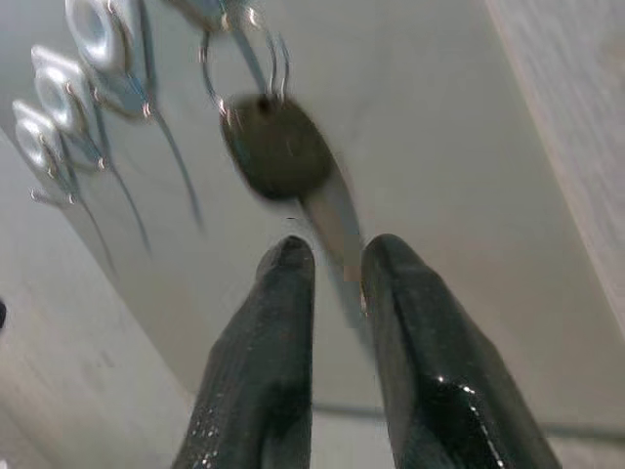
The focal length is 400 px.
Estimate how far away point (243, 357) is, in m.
0.06
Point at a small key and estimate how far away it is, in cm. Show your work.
Location: (280, 153)
Endpoints: (238, 167), (311, 121)
Span in pixels = sqrt((311 - 238)^2 + (167 - 121)^2) = 86 px
Physical span ≈ 2.5 cm
Depth = focal length * physical span / span in pixels = 400 * 2.5 / 86 = 11.6 cm
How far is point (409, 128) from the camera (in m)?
0.10
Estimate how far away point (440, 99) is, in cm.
9.5
